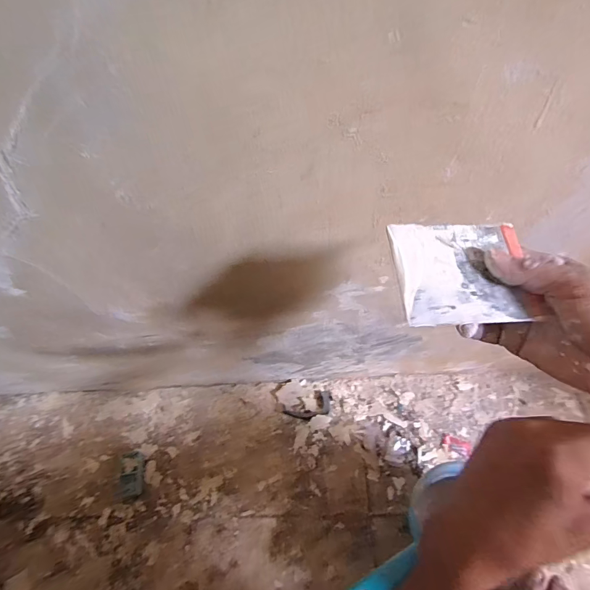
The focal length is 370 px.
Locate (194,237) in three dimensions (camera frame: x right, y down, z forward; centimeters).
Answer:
(-10.5, -6.0, 38.8)

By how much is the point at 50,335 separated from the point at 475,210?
583mm

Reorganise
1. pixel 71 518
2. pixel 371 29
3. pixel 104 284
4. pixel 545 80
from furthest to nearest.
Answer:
pixel 71 518
pixel 104 284
pixel 545 80
pixel 371 29

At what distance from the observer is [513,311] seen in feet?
0.859

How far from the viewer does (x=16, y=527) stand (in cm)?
65.3

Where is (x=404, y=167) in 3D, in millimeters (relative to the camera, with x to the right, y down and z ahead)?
(95, -111, 327)

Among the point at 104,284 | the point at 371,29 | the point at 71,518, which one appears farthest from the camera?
the point at 71,518

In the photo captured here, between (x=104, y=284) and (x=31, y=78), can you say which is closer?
(x=31, y=78)

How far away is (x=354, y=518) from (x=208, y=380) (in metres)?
0.362

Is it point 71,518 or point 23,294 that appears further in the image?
point 71,518

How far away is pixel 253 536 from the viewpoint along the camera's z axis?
61.2cm

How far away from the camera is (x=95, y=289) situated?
0.454m

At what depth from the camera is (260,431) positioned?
0.698m

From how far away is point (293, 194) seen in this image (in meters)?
0.346

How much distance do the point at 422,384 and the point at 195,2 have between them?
0.677 m

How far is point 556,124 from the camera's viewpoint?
0.296m

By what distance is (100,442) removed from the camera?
0.716 m

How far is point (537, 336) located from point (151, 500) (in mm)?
665

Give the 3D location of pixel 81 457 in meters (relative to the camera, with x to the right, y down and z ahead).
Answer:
(-0.407, 0.311, 0.708)

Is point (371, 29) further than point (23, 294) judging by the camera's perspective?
No

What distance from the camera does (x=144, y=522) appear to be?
0.638 m

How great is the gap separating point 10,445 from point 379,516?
0.710 m

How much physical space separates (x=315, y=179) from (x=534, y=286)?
190 mm
